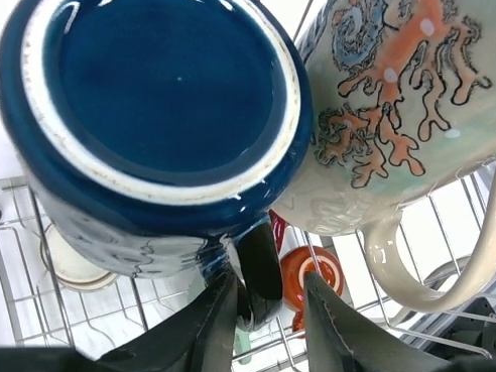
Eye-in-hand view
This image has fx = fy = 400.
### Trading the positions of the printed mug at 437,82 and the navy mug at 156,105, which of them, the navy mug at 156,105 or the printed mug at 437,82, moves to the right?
the navy mug

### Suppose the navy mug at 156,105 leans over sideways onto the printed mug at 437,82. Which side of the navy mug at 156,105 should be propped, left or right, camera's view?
right

